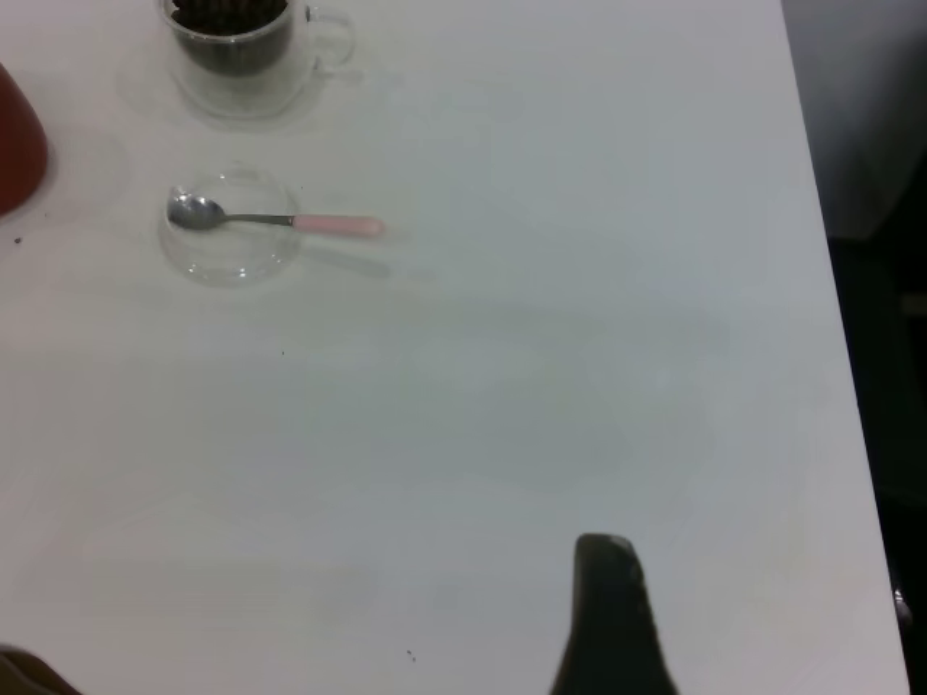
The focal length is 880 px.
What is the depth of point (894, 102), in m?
0.964
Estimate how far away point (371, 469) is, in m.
0.490
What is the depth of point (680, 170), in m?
0.602
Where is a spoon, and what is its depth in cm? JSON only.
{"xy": [197, 213], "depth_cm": 56.2}
